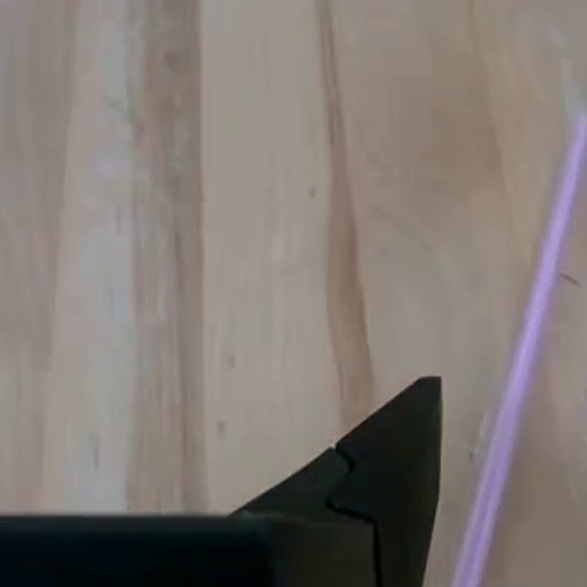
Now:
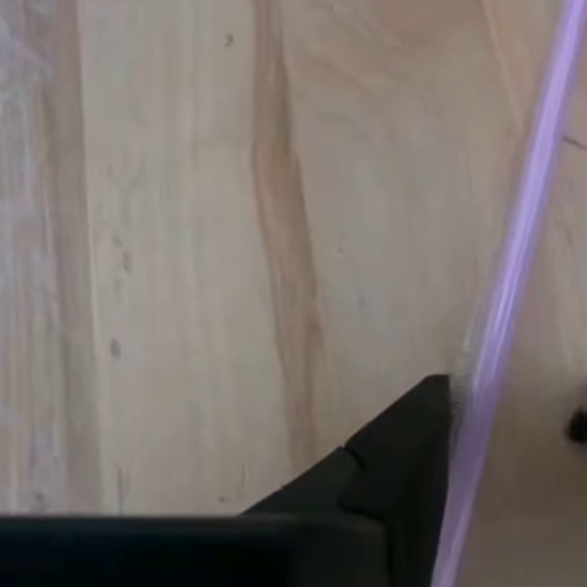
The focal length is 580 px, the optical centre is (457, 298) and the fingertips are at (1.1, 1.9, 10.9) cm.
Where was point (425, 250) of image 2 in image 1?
[456, 355]
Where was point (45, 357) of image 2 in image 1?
[169, 432]
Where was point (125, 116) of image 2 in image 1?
[234, 248]
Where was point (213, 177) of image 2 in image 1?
[297, 295]
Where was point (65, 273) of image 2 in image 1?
[186, 369]
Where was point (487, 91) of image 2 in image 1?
[505, 238]
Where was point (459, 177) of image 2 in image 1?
[482, 302]
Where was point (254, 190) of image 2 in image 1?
[327, 307]
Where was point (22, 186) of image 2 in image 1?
[157, 301]
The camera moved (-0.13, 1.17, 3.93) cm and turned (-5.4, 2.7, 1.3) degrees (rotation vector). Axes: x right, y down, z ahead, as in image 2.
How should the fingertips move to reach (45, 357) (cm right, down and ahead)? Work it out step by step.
Match in image 1: (169, 432)
Lens distortion: small
With the camera's turn undone = (169, 432) rotated by (5.4, -2.7, -1.3) degrees = (142, 385)
Parallax in x = 142 − 45 = 97 px
Pixels from centre = 142 − 457 = -315 px
Depth = (focal length × move right − pixels from centre × move ahead) ÷ parallax = (580 × (-0.13) − (-315) × 3.93) ÷ 97 = (-75.4 − (-1237.95)) ÷ 97 = 1162.55 ÷ 97 = 12.0 cm
Right of the camera = (x − centre x) × depth ÷ focal length = (45 − 457) × 12.0 ÷ 580 = -8.5 cm
Down from the camera = (y − centre y) × depth ÷ focal length = (357 − 298) × 12.0 ÷ 580 = 1.2 cm
From the fingertips = (right, down, depth) − fingertips = (-8.5, 1.2, 12.0) − (1.1, 1.9, 10.9) = (-9.6, -0.7, 1.1) cm
Would the fingertips close on that exact spot? no
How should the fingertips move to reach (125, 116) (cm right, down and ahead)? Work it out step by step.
Match in image 1: (234, 248)
Lens distortion: small
With the camera's turn undone = (234, 248) rotated by (5.4, -2.7, -1.3) degrees = (197, 196)
Parallax in y = 196 − 116 = 80 px
Pixels from centre = 196 − 298 = -102 px
Depth = (focal length × move down − pixels from centre × move ahead) ÷ parallax = (580 × 1.17 − (-102) × 3.93) ÷ 80 = (678.6 − (-400.86)) ÷ 80 = 1079.46 ÷ 80 = 13.5 cm
Right of the camera = (x − centre x) × depth ÷ focal length = (125 − 457) × 13.5 ÷ 580 = -7.7 cm
Down from the camera = (y − centre y) × depth ÷ focal length = (116 − 298) × 13.5 ÷ 580 = -4.2 cm
From the fingertips = (right, down, depth) − fingertips = (-7.7, -4.2, 13.5) − (1.1, 1.9, 10.9) = (-8.8, -6.1, 2.6) cm
Would the fingertips close on that exact spot? no
